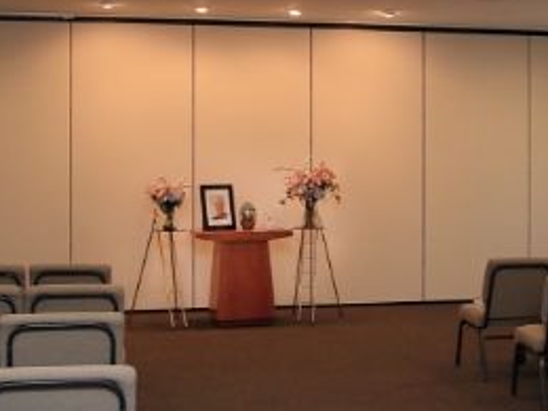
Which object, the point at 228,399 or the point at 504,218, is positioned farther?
the point at 504,218

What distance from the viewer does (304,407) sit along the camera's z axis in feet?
23.9

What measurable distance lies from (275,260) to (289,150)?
1.20 metres

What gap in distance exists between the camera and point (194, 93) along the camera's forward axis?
40.7 ft

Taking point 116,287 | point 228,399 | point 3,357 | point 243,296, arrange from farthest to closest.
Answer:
point 243,296 → point 228,399 → point 116,287 → point 3,357

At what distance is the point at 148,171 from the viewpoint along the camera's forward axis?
12.3m

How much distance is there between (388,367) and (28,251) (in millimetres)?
5047

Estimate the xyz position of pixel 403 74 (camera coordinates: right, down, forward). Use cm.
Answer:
(144, -146, 1263)

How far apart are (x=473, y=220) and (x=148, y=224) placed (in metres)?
3.57

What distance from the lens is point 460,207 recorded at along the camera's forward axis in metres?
12.8

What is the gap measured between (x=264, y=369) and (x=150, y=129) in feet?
14.2

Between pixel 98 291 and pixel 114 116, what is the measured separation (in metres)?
6.27

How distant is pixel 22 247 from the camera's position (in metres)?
12.3

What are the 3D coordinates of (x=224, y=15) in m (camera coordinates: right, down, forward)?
(-0.49, -1.96, 12.01)

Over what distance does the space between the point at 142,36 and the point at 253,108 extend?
136 centimetres

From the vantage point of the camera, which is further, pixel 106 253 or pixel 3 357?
pixel 106 253

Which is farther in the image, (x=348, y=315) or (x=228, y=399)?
(x=348, y=315)

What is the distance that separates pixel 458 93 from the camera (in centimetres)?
1275

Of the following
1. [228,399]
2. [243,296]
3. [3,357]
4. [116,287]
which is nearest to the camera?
[3,357]

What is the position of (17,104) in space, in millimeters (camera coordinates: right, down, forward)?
(-2574, -1034, 12279)

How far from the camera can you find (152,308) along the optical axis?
12.4 metres

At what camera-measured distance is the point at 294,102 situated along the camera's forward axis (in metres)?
12.5

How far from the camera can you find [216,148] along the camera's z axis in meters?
12.4
